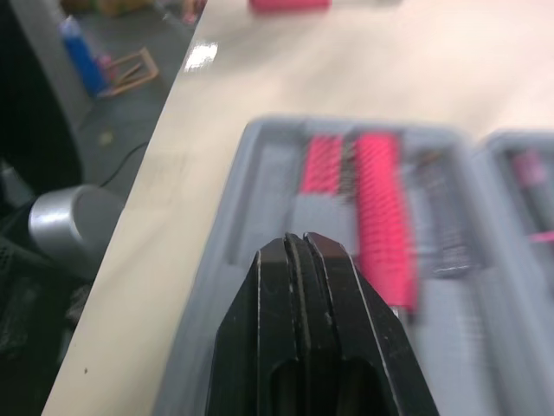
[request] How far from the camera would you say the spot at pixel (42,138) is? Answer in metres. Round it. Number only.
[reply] 0.80
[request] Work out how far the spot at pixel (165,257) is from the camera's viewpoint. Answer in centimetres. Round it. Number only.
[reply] 16
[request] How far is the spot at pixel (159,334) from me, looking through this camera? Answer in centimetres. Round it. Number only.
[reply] 13
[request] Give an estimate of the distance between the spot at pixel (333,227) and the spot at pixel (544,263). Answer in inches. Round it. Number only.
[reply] 3
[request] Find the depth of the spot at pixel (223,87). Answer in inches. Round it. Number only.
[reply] 10
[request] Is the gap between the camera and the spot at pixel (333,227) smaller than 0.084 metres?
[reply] no
